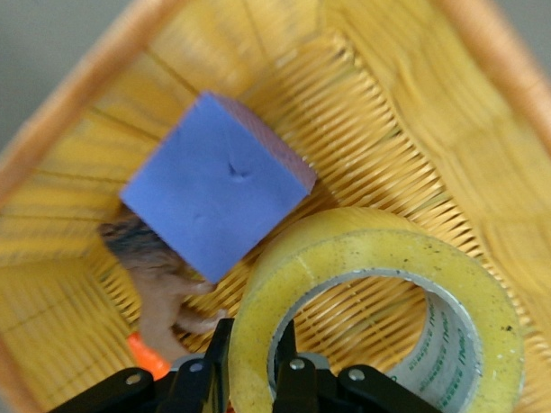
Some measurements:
Any idea how far the spot at <302, 387> is from the tape located at <375, 308>? The distance is about 4.5 inches.
Given the spot at <22, 342> and the spot at <230, 219>, return the one farther from the camera. That's the spot at <22, 342>.
How far away does the tape located at <375, 308> sit from the point where this was shot? Roughly 8.0 inches from the viewpoint.
Determine whether the spot at <295, 31> or the spot at <63, 312> is closer to the camera. It looks like the spot at <295, 31> is nearer.
How far is the spot at <497, 253> from me, looking through this camera? 6.9 inches from the camera.
How far away does the spot at <446, 148> sit from the point where this was shot? Somewhere near 6.4 inches.
